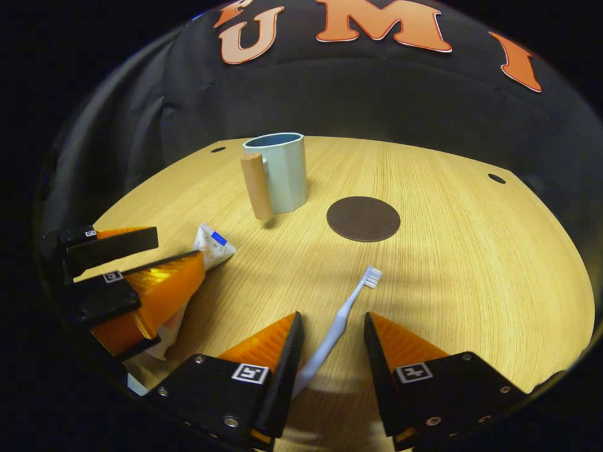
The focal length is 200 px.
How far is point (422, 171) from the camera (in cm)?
35.8
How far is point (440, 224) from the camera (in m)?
0.228
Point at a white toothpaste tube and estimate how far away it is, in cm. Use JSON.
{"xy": [218, 250], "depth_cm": 17.7}
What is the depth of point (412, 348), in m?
0.085
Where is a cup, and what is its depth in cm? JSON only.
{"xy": [274, 159], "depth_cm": 20.1}
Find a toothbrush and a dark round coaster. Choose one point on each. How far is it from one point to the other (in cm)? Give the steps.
Toothbrush: pixel (371, 277), depth ~ 17.1 cm
Dark round coaster: pixel (363, 218), depth ~ 23.7 cm
Gap across the image ~ 6.3 cm
Depth gap = 23.7 - 17.1 = 6.6 cm
Total distance = sqrt(gap across the image**2 + depth gap**2) = sqrt(6.3**2 + 6.6**2) = 9.1 cm
